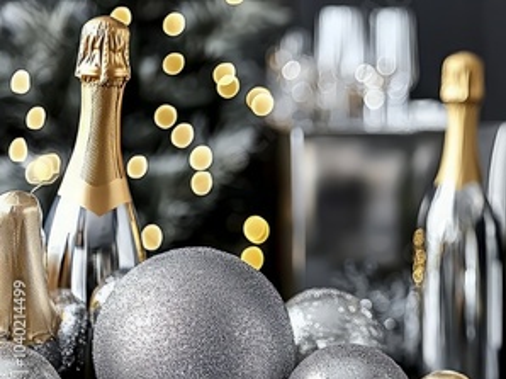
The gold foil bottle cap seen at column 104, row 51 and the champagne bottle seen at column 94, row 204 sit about 0.3 ft from each other.
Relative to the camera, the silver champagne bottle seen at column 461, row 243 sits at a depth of 4.7 ft.
